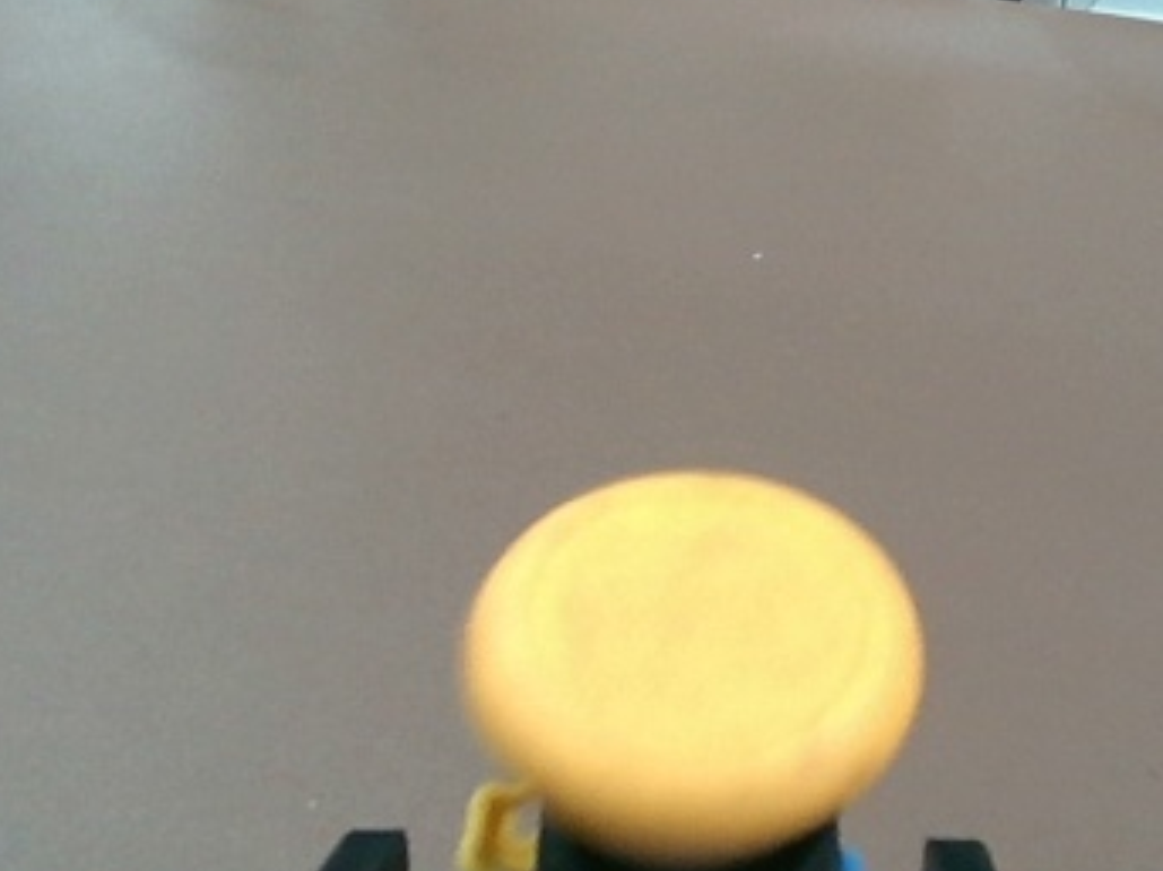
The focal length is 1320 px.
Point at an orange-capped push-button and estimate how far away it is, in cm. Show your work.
Location: (693, 645)
Edge pixels: (539, 794), (854, 526)
Apparent size = √((854 - 539)² + (794 - 526)²) = 414 px
True size ≈ 3.7 cm
Depth = focal length × true size / apparent size = 1320 × 3.7 / 414 = 11.8 cm
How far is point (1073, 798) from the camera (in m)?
0.19
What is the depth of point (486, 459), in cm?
27.0
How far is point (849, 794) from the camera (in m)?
0.11
